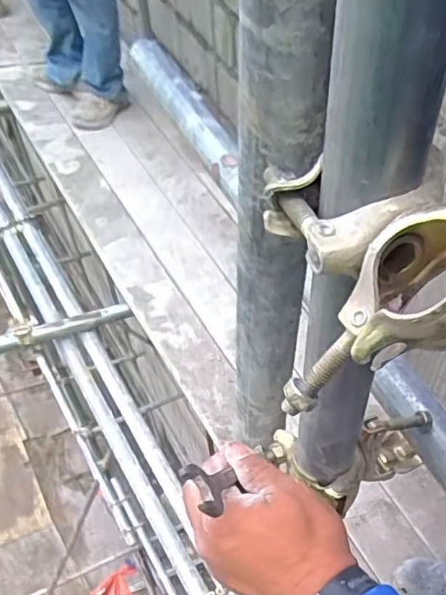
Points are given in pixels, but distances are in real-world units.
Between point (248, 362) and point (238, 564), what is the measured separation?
0.164 metres

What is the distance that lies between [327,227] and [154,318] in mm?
1563

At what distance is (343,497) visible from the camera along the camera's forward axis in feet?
1.395

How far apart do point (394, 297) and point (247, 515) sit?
162 mm

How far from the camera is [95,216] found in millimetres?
2175

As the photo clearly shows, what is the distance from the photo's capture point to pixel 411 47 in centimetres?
22.8

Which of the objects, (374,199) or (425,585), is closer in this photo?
(374,199)

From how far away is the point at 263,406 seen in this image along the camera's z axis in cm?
48.0

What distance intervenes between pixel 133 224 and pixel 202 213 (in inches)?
9.26

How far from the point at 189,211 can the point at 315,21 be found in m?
1.921

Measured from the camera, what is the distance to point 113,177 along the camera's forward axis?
2392 millimetres

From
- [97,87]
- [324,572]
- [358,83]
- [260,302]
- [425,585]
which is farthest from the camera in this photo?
[97,87]

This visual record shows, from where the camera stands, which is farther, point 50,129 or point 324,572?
point 50,129

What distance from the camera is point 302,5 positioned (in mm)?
289

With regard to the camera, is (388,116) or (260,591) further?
(260,591)

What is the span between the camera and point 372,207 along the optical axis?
26.7 centimetres

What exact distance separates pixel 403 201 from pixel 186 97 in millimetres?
596

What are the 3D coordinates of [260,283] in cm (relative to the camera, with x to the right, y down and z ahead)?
(2.7, -0.7, 39.3)

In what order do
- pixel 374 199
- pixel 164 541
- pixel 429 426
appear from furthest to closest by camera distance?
1. pixel 164 541
2. pixel 429 426
3. pixel 374 199

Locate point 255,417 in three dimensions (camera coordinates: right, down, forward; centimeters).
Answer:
(2.7, 10.4, 49.1)

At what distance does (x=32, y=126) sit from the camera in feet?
8.714

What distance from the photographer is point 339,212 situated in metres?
0.280

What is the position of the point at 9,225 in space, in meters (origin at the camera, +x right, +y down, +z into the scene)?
(-0.724, -0.205, 2.367)
